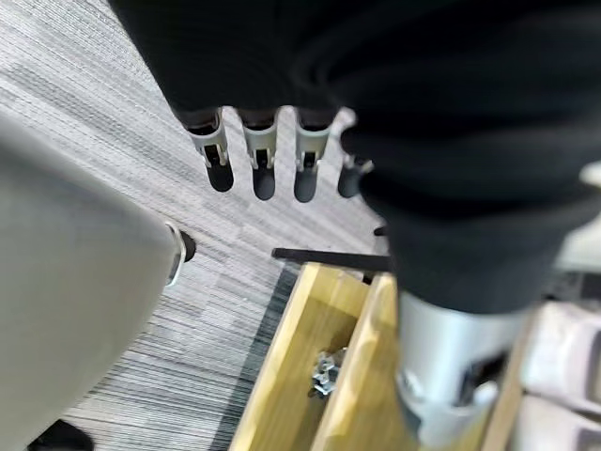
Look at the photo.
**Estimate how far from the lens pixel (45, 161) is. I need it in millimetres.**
approx. 103 mm

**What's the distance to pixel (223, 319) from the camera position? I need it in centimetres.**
approx. 60.8 cm

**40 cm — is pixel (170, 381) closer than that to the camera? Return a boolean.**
false

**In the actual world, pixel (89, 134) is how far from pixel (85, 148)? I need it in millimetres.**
approx. 24 mm

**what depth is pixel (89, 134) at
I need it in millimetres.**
approx. 478 mm

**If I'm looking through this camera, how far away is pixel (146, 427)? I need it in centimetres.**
approx. 54.1 cm

